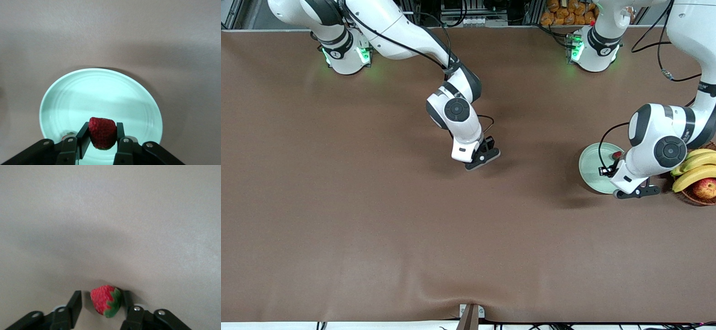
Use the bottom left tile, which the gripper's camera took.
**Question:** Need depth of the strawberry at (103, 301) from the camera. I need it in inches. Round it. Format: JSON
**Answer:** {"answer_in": 5}

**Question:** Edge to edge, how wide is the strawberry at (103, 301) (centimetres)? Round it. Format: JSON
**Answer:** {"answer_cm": 3}

